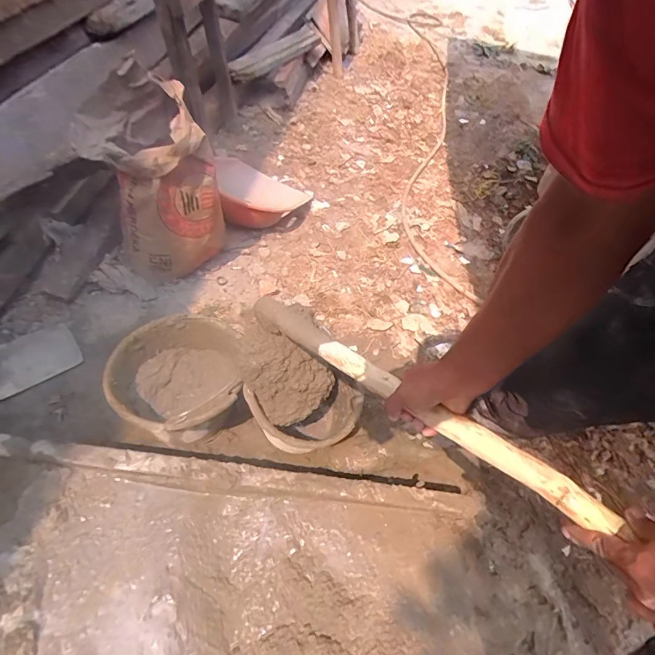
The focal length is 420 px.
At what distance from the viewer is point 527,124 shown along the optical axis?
241.1 cm

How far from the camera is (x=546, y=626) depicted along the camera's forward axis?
0.882 m

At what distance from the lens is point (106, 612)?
73.5 cm

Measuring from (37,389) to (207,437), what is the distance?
45.0cm

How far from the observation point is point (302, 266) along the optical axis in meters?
1.480

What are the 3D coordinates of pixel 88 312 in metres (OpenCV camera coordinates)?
(-0.705, -0.045, 1.230)

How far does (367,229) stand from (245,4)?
1653mm

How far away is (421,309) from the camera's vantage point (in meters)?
1.441

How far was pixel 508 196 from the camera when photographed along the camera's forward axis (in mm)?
1946

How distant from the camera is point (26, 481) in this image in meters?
0.833

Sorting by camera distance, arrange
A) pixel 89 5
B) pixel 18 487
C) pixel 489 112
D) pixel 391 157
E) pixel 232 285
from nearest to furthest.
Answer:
pixel 18 487 → pixel 232 285 → pixel 89 5 → pixel 391 157 → pixel 489 112

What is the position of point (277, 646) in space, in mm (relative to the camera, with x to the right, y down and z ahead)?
(-88, 564, 737)

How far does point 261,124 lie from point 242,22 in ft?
2.190

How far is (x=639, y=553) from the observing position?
0.380 meters

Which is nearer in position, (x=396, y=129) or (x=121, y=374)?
(x=121, y=374)

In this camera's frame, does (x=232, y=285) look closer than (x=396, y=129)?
Yes

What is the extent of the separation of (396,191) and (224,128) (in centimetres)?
84.1

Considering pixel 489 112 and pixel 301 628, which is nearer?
pixel 301 628

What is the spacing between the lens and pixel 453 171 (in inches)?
80.28

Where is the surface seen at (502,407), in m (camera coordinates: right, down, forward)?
(0.294, 0.134, 0.700)

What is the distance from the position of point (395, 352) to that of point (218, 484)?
682 mm

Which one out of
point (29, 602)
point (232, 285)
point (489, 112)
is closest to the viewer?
point (29, 602)

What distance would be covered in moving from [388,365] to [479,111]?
2.034 m
